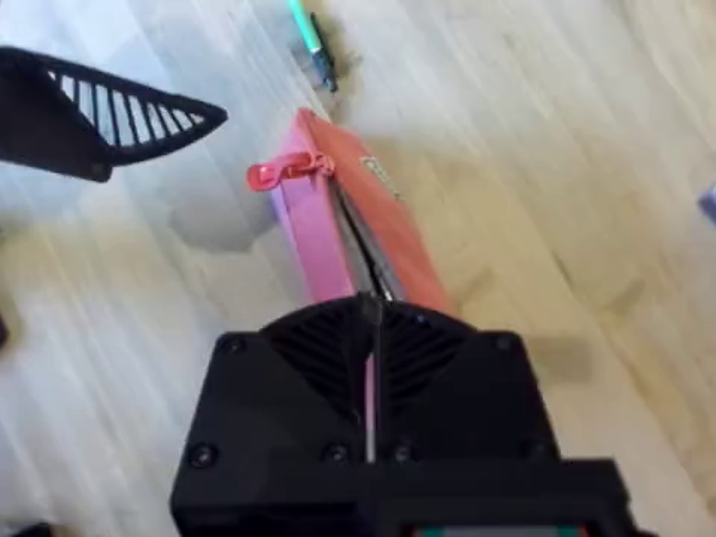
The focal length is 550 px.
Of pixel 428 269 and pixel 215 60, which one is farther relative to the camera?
pixel 215 60

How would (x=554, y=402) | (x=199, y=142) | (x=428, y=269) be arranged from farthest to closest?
(x=199, y=142)
(x=554, y=402)
(x=428, y=269)

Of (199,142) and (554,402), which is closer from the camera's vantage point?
(554,402)

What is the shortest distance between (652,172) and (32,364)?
47.8cm

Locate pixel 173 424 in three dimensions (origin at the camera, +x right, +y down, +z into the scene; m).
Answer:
(-0.133, 0.113, 0.398)

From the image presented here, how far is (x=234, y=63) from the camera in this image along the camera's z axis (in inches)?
16.60

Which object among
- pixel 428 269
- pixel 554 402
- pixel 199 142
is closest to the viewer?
pixel 428 269

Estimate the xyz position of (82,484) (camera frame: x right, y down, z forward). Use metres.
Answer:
(-0.198, 0.155, 0.397)

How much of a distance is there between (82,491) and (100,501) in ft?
0.050

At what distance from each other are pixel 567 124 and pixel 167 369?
0.345 m

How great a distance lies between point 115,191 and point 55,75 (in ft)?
0.725

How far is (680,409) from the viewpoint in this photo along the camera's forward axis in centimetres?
37.8

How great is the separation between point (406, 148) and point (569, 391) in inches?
8.29

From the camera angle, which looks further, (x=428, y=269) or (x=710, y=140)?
(x=710, y=140)

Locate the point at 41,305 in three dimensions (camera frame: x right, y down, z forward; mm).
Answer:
(-238, 27, 412)

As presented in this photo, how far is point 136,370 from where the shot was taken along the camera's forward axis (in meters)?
0.403

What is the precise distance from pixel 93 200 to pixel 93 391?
143mm

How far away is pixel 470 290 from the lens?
1.293 feet

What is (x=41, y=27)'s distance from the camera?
0.435 meters

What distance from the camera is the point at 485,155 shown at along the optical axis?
0.402 meters

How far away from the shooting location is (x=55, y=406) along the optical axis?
1.325 ft

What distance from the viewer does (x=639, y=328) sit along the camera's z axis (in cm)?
38.5

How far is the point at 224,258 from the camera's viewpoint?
1.337 feet
